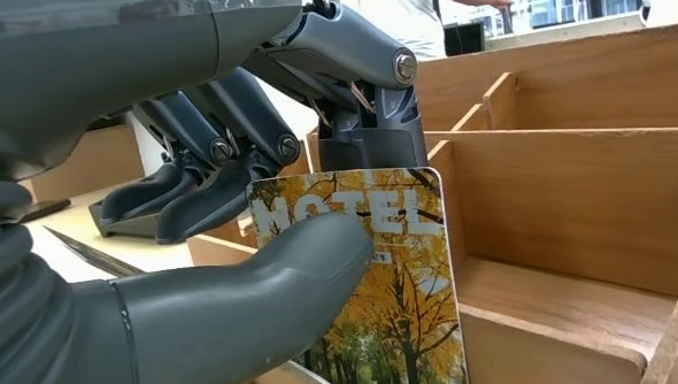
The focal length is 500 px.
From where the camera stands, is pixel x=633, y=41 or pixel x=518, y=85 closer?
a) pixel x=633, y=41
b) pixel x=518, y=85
a) pixel x=633, y=41
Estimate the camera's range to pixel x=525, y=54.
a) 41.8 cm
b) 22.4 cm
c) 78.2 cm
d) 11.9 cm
b) 22.4 cm
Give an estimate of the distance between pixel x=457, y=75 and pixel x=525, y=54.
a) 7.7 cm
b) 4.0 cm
b) 4.0 cm
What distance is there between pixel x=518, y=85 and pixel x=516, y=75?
0.5 cm
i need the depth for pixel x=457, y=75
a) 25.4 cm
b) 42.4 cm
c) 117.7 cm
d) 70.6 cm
a) 25.4 cm
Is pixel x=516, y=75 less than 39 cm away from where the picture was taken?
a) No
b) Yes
b) Yes
